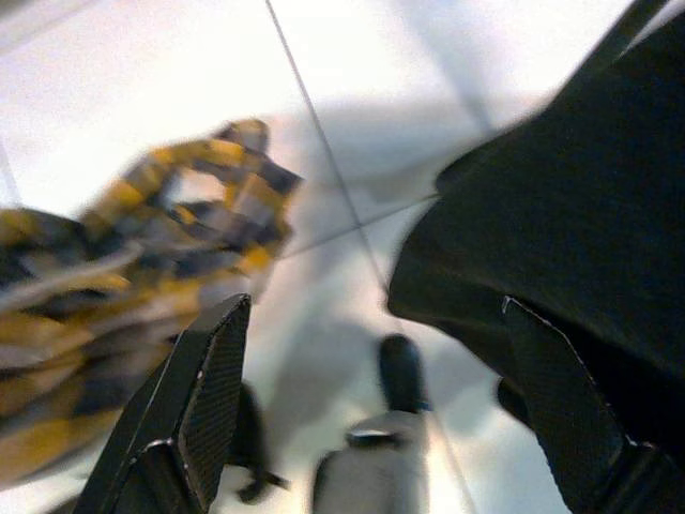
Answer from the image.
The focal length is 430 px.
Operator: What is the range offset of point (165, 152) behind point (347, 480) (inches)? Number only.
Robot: 15.7
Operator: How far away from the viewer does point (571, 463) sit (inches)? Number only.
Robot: 3.1
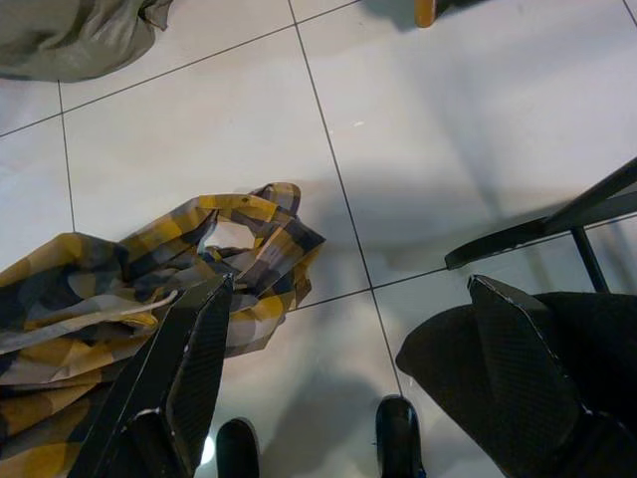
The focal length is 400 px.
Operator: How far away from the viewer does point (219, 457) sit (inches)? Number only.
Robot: 26.4
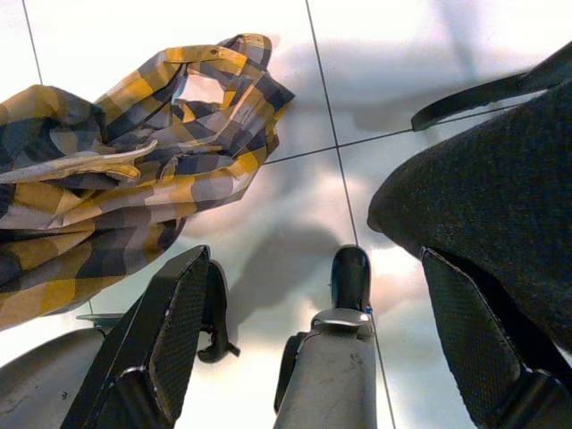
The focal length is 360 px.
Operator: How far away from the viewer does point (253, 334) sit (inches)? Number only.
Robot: 27.1
